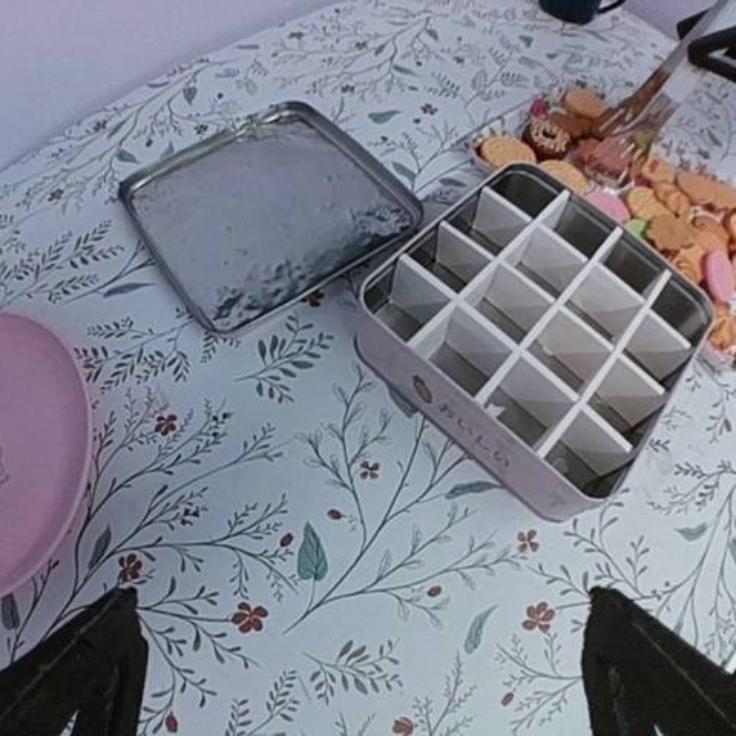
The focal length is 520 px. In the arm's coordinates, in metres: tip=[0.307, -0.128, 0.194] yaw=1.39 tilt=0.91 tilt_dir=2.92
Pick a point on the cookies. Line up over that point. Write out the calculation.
Cookies: pixel (673, 230)
Going straight down, the gripper lands at: (345, 610)
Offset right in the picture ≈ 0.254 m
Offset up in the picture ≈ 0.256 m
Picture right, in the arm's axes = (cos(yaw), sin(yaw)) = (cos(1.39), sin(1.39)) = (0.180, 0.984)
Picture up, in the arm's axes = (-sin(yaw), cos(yaw)) = (-0.984, 0.180)
Move = offset right · picture right + offset up · picture up = 0.254 · (0.180, 0.984) + 0.256 · (-0.984, 0.180) = (-0.206, 0.296) m
Target = tip + move = (0.307, -0.128) + (-0.206, 0.296) = (0.101, 0.168) m
Distance to move = √((-0.206)² + 0.296²) = 0.361 m
Lined up before moving (within 0.02 m)? 0.361 ≥ 0.02, so no
